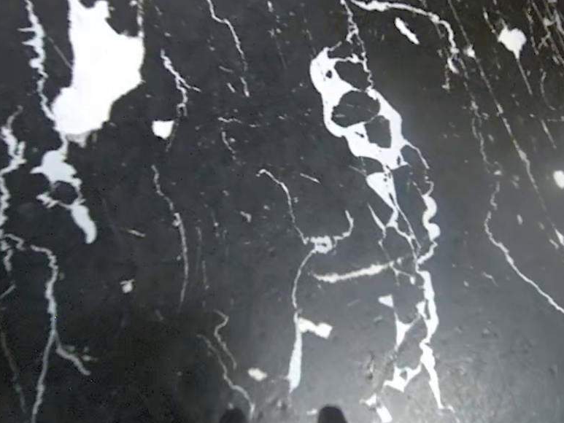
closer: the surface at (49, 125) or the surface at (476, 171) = The surface at (49, 125).
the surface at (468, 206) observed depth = 16.3 centimetres.
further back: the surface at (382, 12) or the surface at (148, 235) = The surface at (382, 12).
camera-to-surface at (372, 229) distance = 15.4 centimetres.
